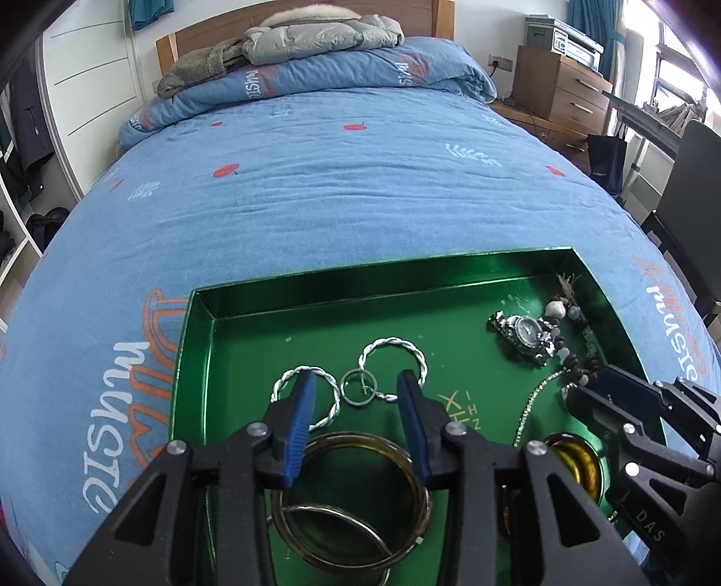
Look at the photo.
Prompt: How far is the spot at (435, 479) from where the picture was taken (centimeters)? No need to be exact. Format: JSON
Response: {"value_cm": 7}

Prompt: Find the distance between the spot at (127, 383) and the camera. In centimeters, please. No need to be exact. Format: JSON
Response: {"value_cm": 15}

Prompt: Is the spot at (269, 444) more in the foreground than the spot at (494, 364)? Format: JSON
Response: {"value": true}

